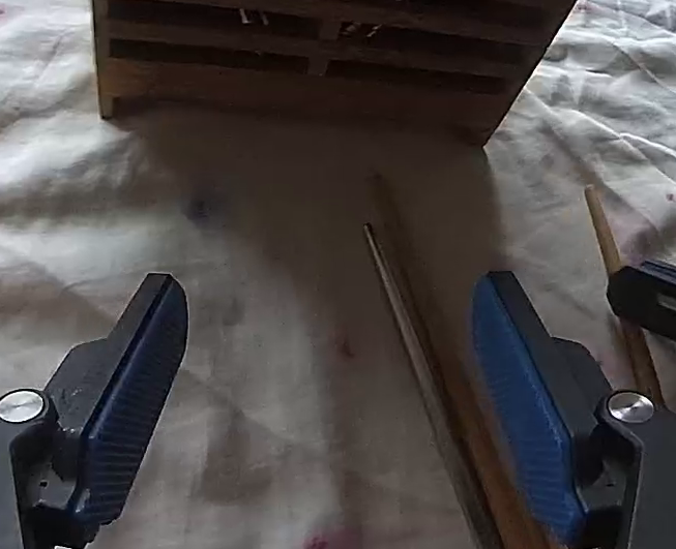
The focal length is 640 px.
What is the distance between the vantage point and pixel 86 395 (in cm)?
8.1

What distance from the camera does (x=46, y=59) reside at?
0.647 ft

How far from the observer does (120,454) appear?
0.080 meters

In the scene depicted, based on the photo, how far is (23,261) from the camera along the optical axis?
0.538 feet

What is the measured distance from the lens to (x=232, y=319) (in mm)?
175

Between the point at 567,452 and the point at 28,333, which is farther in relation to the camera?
the point at 28,333

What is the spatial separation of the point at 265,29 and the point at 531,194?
113 millimetres

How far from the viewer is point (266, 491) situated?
0.509 feet

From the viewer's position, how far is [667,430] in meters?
0.074

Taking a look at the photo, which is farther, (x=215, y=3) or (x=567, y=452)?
(x=215, y=3)

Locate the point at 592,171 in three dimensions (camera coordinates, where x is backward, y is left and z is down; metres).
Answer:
(-0.238, -0.101, -0.037)

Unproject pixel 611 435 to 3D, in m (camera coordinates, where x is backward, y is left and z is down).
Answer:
(-0.076, -0.035, 0.022)

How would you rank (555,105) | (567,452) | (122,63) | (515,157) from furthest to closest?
(555,105) → (515,157) → (122,63) → (567,452)

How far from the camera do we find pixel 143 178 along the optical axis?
0.187 m

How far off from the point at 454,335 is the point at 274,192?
70mm

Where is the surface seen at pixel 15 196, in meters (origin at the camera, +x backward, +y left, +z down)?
(-0.171, 0.095, -0.019)

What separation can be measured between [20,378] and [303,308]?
0.264ft

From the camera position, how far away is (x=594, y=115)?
0.836ft

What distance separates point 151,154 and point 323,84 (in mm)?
59

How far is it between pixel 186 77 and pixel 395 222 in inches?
3.16

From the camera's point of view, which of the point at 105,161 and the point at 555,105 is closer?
the point at 105,161

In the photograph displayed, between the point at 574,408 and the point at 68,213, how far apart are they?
14.8 centimetres

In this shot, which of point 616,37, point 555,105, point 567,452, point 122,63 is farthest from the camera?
point 616,37
